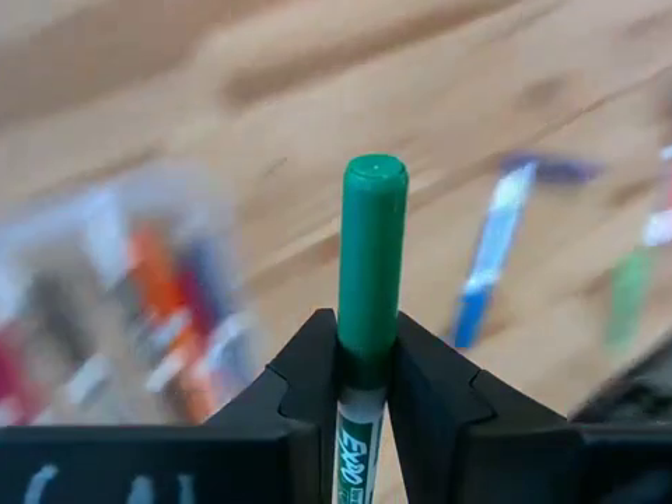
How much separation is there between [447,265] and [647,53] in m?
0.251

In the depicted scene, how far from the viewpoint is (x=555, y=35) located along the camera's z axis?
335 millimetres

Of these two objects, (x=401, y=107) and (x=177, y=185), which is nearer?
(x=177, y=185)

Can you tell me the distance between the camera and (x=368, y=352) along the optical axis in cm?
8.6

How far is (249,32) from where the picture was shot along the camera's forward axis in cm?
25.2

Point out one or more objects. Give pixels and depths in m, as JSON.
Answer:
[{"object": "green marker", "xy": [373, 240], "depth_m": 0.075}, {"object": "white barrel", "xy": [361, 399], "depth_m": 0.089}]

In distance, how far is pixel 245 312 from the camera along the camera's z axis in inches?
10.49

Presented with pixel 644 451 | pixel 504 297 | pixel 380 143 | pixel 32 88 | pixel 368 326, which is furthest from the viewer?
pixel 504 297

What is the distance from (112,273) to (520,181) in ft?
0.916

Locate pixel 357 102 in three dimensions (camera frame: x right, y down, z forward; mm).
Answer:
(13, -92, 281)

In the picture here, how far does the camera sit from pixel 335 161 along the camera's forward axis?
0.279 metres

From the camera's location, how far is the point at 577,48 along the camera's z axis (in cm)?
34.5

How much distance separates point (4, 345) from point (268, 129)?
17.7 cm

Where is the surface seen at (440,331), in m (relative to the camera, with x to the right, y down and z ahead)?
(0.074, 0.056, 0.323)

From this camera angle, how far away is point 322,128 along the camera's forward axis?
0.899 ft

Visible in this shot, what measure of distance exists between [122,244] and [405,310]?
181 mm

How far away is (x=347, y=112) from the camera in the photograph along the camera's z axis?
0.279 meters

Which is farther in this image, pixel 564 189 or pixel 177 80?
pixel 564 189
